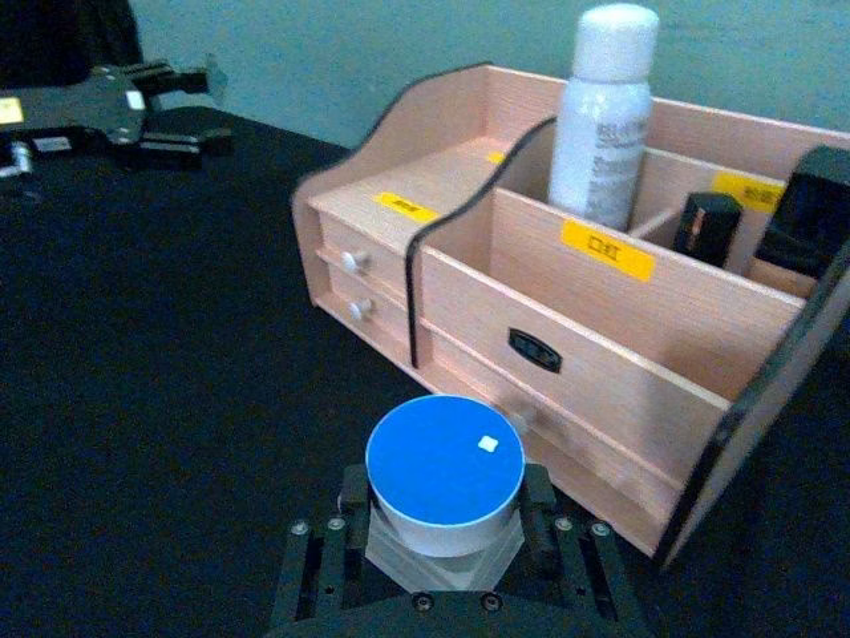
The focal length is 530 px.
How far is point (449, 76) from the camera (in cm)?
37.7
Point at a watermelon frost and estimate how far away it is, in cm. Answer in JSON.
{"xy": [441, 465], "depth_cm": 15.2}
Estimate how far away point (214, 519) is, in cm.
25.4
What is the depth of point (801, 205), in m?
0.201
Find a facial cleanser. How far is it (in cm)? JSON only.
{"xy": [604, 120], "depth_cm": 24.3}
